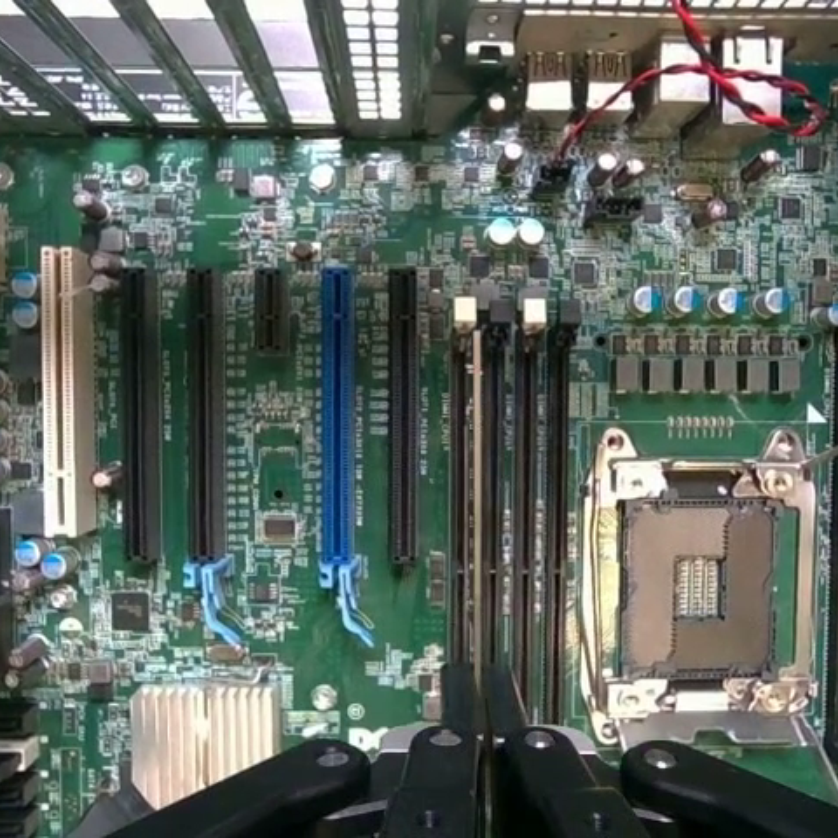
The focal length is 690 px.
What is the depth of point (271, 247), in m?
0.218
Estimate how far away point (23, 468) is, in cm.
21.7
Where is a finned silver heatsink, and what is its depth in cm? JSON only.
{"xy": [201, 734], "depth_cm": 21.6}
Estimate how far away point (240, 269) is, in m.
0.218
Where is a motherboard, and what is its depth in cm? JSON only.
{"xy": [344, 418], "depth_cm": 21.1}
